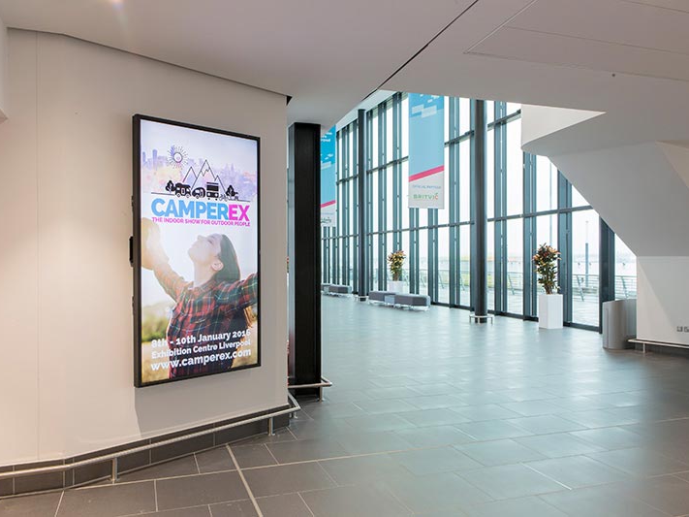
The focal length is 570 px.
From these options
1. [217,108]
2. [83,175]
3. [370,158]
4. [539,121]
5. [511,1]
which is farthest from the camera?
[370,158]

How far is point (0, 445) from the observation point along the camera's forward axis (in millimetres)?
4043

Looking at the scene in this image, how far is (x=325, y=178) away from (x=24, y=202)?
13137mm

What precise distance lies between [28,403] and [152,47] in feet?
9.09

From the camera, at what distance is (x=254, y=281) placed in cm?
523

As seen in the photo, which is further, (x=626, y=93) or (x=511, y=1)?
(x=626, y=93)

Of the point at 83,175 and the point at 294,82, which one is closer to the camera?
the point at 83,175

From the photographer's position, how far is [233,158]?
5.04 m

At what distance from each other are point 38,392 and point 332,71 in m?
3.41

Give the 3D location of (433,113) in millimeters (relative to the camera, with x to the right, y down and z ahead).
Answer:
(2072, -3354, 13079)

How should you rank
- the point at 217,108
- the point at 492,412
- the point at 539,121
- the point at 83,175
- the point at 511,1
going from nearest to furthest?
the point at 511,1 < the point at 83,175 < the point at 217,108 < the point at 492,412 < the point at 539,121

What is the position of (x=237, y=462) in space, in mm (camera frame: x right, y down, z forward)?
(-868, 1659, 4636)

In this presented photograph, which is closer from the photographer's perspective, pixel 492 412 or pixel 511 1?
pixel 511 1

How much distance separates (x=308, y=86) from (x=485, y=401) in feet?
13.3

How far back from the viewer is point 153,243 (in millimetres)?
4506

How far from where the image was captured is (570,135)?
7.65m

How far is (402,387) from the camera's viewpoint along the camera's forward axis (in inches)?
290

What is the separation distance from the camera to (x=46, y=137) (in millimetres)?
4141

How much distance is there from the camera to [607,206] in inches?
381

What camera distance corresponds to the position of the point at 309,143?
21.9ft

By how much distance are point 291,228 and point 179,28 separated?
9.73 feet

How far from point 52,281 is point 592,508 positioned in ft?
13.3

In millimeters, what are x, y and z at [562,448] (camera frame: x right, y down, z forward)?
(1916, 1669, 4916)
